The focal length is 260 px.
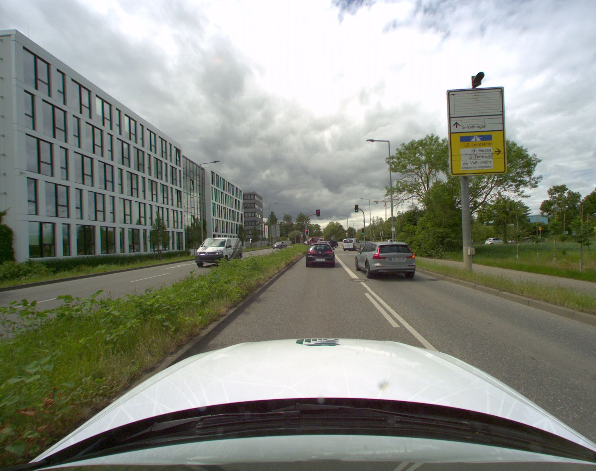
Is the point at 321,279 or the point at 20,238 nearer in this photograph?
the point at 321,279

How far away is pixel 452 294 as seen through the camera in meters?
6.86

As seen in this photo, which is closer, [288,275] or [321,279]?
[321,279]

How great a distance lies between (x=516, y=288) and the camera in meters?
6.25

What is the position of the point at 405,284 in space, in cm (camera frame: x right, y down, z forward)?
(371, 166, 866)

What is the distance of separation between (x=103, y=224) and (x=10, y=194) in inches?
316

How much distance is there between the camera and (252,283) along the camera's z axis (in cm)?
685

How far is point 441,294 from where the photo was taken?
6.95 metres

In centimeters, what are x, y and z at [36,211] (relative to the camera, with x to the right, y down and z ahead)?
(-2185, -197, 2338)

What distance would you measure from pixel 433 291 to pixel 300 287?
410 cm

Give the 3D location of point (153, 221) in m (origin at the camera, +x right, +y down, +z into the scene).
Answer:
(-20.31, -1.90, 38.43)

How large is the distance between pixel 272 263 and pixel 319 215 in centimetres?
3070

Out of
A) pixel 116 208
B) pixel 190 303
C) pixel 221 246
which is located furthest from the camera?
pixel 116 208

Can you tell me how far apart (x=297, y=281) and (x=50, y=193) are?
86.1 ft

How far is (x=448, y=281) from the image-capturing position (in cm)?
911

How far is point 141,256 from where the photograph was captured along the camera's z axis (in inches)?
1330

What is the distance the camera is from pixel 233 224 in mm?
73170

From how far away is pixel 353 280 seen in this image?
9802 millimetres

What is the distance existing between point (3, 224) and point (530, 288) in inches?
1305

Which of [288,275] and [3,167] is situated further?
[3,167]

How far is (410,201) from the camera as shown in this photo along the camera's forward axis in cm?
3231

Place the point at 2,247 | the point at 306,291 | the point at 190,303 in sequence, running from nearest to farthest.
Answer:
the point at 190,303 → the point at 306,291 → the point at 2,247

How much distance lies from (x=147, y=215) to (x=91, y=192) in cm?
868
